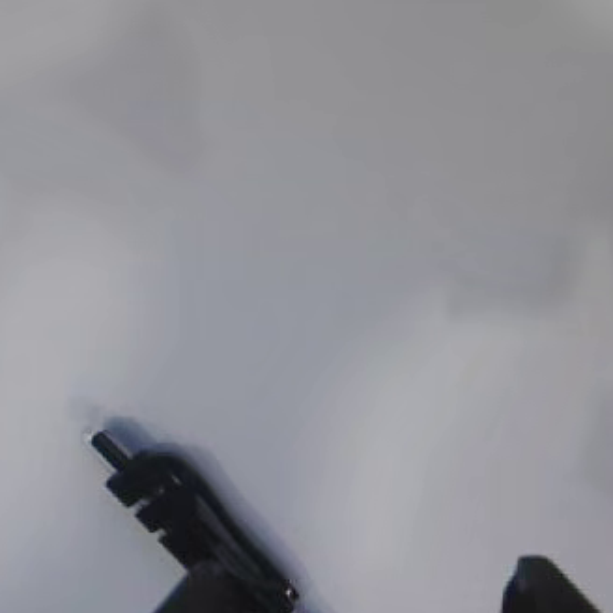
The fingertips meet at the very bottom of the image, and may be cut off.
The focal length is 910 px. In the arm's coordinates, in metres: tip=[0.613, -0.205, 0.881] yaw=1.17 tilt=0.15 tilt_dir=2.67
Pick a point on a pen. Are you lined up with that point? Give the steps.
Pen: pixel (156, 481)
Where the gripper would land: (349, 400)
Error right in the picture ~ -0.043 m
Error up in the picture ~ -0.016 m
Picture right, in the arm's axes = (cos(yaw), sin(yaw)) = (cos(1.17), sin(1.17)) = (0.390, 0.921)
Picture up, in the arm's axes = (-sin(yaw), cos(yaw)) = (-0.921, 0.390)
Move = error right * picture right + error up * picture up = -0.043 * (0.390, 0.921) + (-0.016) * (-0.921, 0.390) = (-0.002, -0.046) m
Target = tip + move = (0.613, -0.205) + (-0.002, -0.046) = (0.611, -0.251) m
Distance to move = sqrt((-0.002)**2 + (-0.046)**2) = 0.046 m
Lined up (within 0.02 m)? 0.046 >= 0.02, so no
